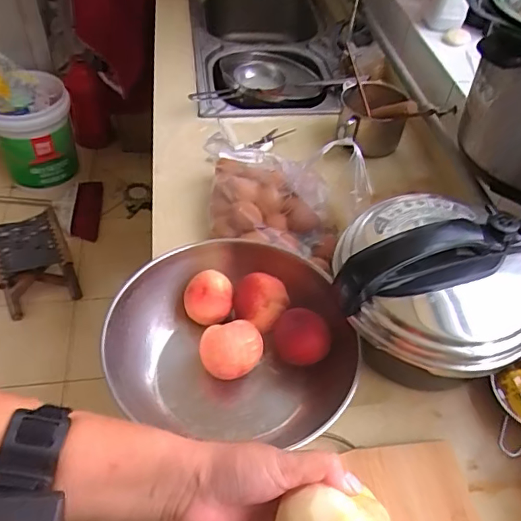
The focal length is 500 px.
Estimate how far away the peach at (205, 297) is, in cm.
68.7
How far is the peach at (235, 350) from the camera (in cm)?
63.9
